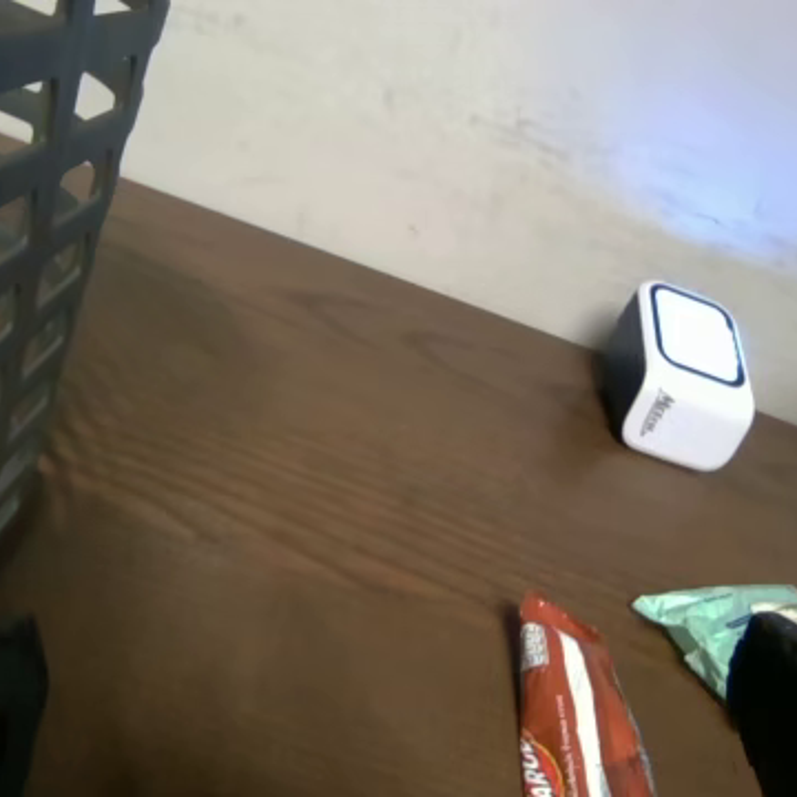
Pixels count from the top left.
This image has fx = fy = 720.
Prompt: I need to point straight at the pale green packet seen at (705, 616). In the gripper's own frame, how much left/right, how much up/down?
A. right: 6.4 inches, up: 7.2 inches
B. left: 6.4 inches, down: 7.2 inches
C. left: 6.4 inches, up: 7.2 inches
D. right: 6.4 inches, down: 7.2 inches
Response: D

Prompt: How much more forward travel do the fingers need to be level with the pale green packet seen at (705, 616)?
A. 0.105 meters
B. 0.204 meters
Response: B

